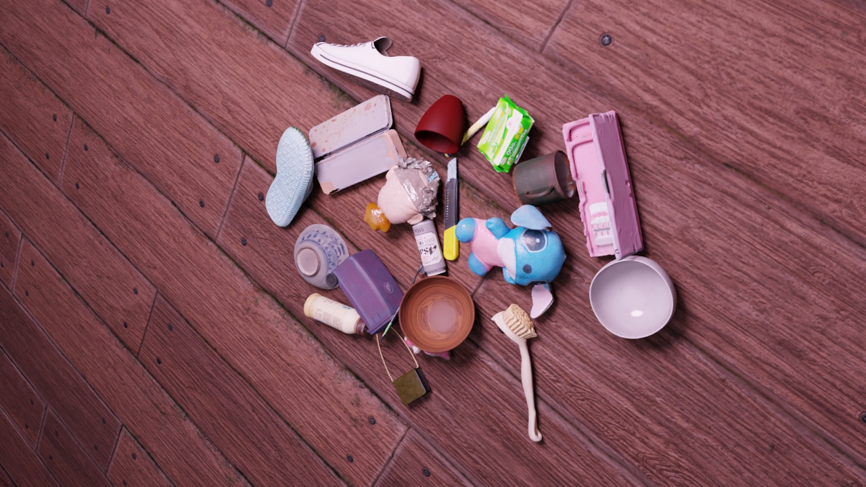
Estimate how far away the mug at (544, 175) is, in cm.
104.1
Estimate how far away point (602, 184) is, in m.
0.942
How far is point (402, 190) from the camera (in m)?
1.164
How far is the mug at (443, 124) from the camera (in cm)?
114.3
